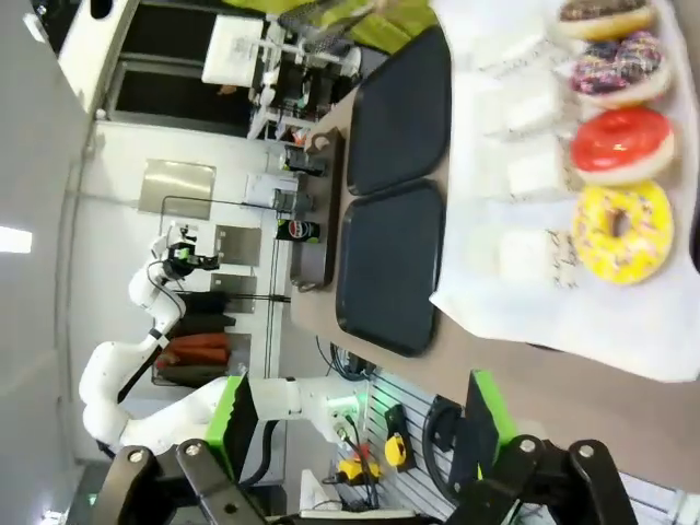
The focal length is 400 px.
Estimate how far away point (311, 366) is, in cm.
352.4
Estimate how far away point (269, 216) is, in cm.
430.1
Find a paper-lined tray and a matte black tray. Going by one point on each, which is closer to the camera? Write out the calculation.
Paper-lined tray: at (640, 328), depth ≈ 24.7 cm
Matte black tray: at (392, 229), depth ≈ 64.0 cm
Depths: 24.7 < 64.0
Closer to the camera: paper-lined tray
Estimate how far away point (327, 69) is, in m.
2.865
